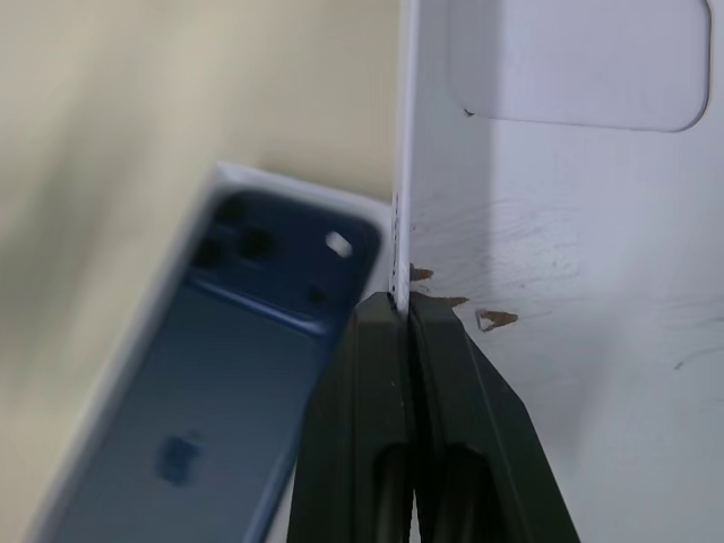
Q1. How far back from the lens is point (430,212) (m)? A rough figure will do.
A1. About 0.12m.

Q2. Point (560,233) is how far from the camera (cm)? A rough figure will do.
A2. About 12cm.

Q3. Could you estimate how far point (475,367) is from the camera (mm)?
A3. About 69mm.

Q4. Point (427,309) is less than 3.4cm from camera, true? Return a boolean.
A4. False

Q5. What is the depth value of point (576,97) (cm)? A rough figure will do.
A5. About 13cm.

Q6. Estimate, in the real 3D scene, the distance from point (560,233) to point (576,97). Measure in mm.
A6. About 43mm.

